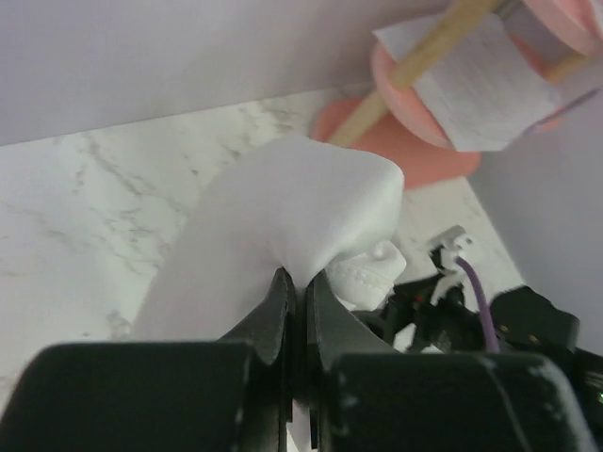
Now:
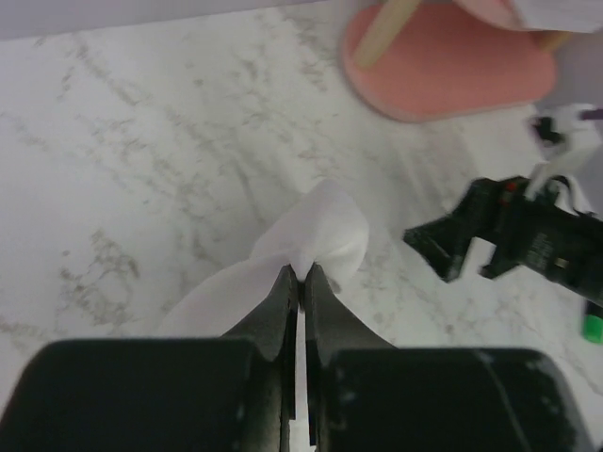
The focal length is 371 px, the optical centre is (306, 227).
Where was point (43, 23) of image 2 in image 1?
[62, 127]
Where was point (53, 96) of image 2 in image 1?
[68, 191]
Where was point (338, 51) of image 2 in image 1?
[309, 138]
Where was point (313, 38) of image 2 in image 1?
[288, 127]
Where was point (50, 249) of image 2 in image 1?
[71, 331]
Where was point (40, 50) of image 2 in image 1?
[56, 149]
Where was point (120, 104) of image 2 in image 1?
[127, 195]
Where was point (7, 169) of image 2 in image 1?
[30, 261]
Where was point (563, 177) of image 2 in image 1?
moved
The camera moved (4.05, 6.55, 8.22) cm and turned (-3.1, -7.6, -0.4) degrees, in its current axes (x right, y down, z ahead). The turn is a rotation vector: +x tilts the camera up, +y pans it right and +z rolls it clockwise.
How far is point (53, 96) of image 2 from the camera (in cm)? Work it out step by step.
In image 1: (68, 191)
Lens distortion: small
With the camera's turn undone = (68, 191) rotated by (3.1, 7.6, 0.4) degrees = (131, 172)
Disparity in x = 131 − 53 = 78 px
Pixels from centre = 131 − 306 = -175 px
Depth = (focal length × move right − pixels from centre × move ahead) ÷ disparity = (371 × 4.05 − (-175) × 8.22) ÷ 78 = (1502.55 − (-1438.5)) ÷ 78 = 2941.05 ÷ 78 = 37.7 cm
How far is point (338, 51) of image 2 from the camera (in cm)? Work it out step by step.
In image 1: (309, 138)
Lens distortion: small
With the camera's turn undone = (309, 138) rotated by (3.1, 7.6, 0.4) degrees = (360, 116)
Disparity in y = 116 − 51 = 65 px
Pixels from centre = 116 − 227 = -111 px
Depth = (focal length × move down − pixels from centre × move ahead) ÷ disparity = (371 × 6.55 − (-111) × 8.22) ÷ 65 = (2430.05 − (-912.42)) ÷ 65 = 3342.47 ÷ 65 = 51.4 cm
